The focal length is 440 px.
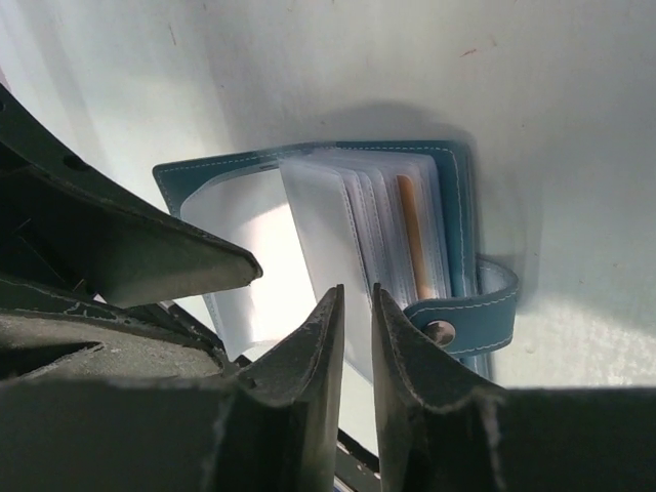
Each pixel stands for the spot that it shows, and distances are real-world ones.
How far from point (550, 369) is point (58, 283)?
191 mm

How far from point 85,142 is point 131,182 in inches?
3.78

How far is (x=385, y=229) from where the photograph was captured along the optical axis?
144mm

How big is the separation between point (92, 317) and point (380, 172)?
97mm

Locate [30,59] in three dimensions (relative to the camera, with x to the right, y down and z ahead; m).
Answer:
(-0.298, -0.187, 0.463)

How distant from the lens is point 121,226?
0.172m

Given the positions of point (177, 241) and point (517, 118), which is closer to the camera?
point (517, 118)

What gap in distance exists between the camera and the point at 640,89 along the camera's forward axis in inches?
3.70

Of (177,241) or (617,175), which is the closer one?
(617,175)

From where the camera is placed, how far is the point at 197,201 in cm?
20.9

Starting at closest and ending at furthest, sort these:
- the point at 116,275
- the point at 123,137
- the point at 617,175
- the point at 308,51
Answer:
1. the point at 617,175
2. the point at 308,51
3. the point at 116,275
4. the point at 123,137

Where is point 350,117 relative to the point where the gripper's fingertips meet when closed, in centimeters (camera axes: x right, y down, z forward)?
(-0.1, -6.5, 1.7)

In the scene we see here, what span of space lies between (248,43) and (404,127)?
0.287 feet

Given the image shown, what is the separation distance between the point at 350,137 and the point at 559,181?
0.080 m

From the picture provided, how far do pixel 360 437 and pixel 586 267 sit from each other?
0.197 meters

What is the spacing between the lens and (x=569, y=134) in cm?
10.9

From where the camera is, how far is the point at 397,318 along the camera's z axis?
0.360ft

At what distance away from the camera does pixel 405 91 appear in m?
0.142

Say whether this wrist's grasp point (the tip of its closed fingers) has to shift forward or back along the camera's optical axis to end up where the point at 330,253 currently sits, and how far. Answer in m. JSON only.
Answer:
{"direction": "forward", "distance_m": 0.022}

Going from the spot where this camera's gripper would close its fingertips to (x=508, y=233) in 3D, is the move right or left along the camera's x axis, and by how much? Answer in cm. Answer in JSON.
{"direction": "right", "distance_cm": 4.7}

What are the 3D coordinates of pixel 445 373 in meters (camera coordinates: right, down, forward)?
(0.021, 0.022, 0.076)

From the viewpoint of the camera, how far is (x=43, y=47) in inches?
16.18

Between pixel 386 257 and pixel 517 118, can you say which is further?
pixel 386 257

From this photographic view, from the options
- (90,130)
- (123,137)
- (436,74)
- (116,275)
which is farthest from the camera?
(90,130)

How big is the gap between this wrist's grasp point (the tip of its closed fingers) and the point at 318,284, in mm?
48

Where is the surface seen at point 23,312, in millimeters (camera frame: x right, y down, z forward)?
(-85, 19, 130)

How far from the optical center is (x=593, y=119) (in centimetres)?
10.4
